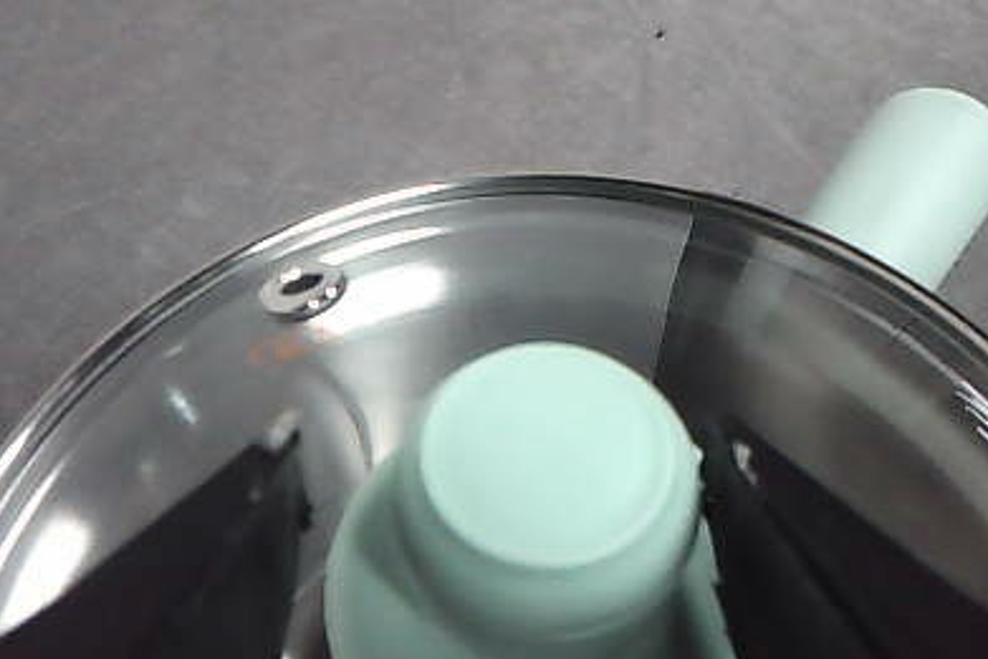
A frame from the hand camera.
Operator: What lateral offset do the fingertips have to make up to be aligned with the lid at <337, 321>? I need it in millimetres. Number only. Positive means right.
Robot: -29
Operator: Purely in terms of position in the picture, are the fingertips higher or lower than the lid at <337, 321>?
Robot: lower
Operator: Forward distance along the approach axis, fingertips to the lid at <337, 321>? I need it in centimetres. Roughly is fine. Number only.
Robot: 7
